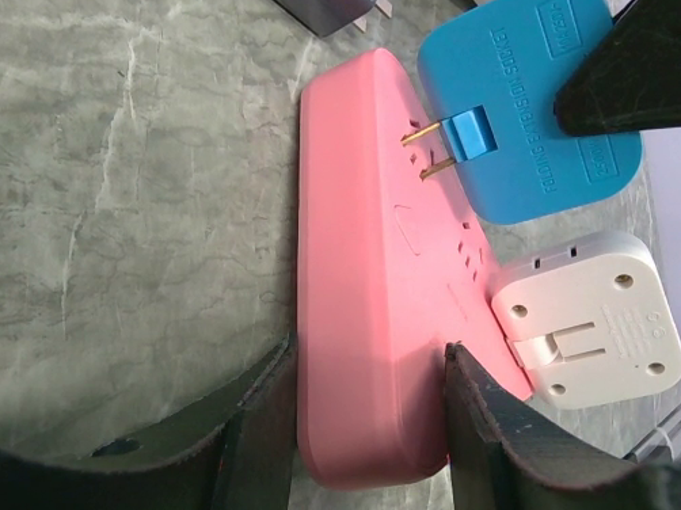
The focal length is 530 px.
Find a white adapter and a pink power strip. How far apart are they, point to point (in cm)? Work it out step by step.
White adapter: pixel (581, 309), depth ≈ 19.0 cm
Pink power strip: pixel (396, 259), depth ≈ 14.2 cm
Difference across the image ≈ 6.8 cm
Depth difference = 19.0 − 14.2 = 4.8 cm
Total distance = √(difference across the image² + depth difference²) = √(6.8² + 4.8²) = 8.3 cm
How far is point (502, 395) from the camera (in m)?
0.103
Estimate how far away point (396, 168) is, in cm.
15.5
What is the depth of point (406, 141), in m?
0.163
